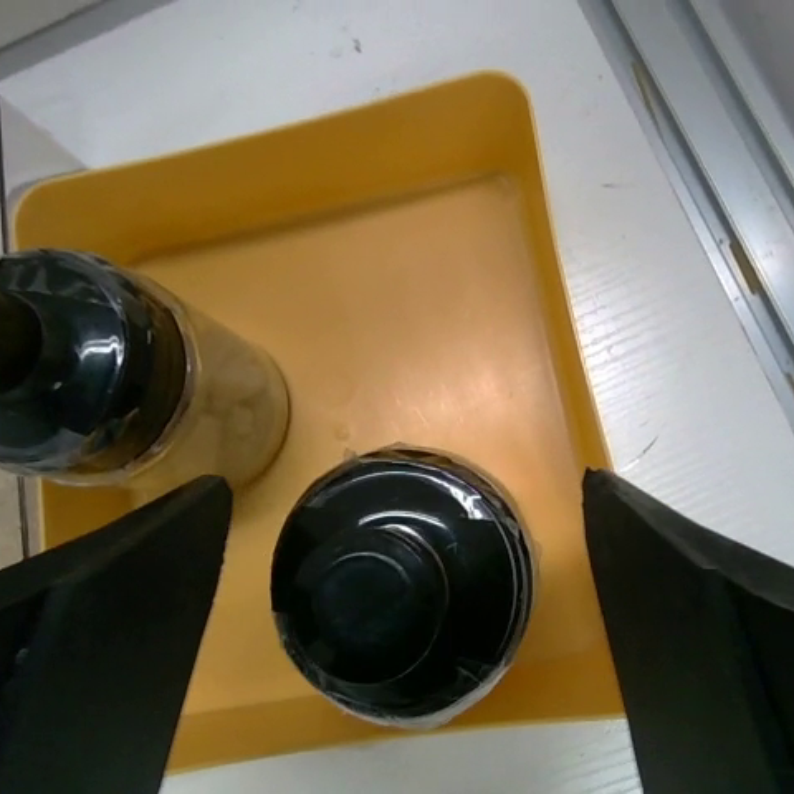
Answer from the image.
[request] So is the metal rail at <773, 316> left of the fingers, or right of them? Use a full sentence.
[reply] The side of the gripper that the metal rail at <773, 316> is on is the right.
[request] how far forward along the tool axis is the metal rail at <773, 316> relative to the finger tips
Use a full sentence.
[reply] Projected onto the approach axis, the distance from the fingertips to the metal rail at <773, 316> comes to 10.6 centimetres.
